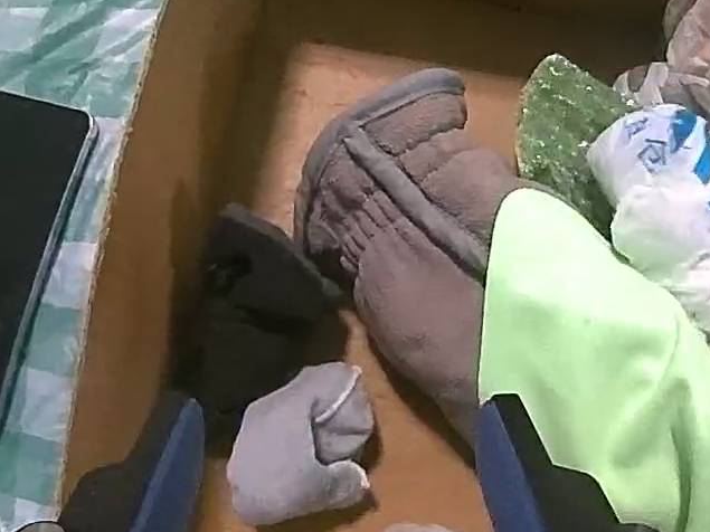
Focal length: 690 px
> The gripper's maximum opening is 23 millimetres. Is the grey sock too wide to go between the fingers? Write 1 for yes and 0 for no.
1
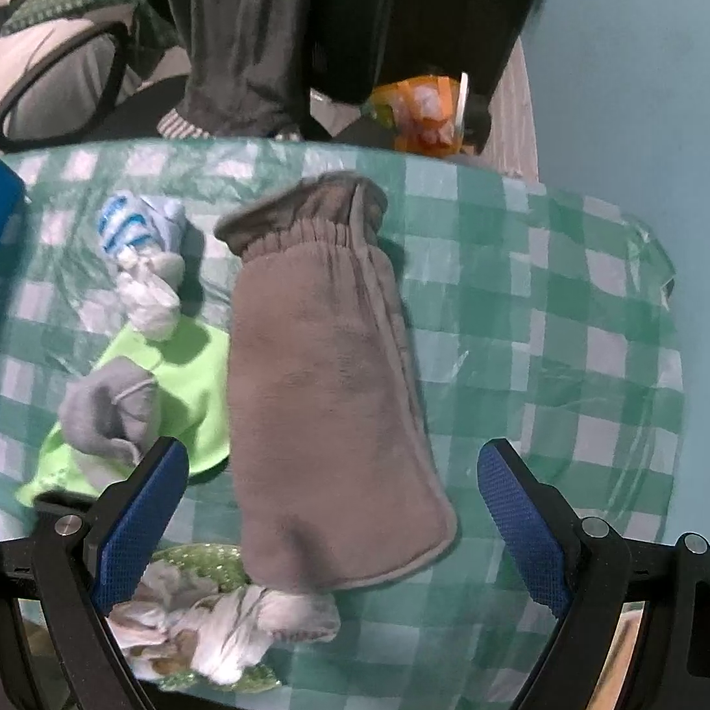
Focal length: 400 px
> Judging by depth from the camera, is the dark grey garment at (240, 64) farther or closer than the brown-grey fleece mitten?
Farther.
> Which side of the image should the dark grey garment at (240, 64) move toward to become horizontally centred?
Right.
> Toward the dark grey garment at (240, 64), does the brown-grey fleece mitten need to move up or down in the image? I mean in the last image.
Up.
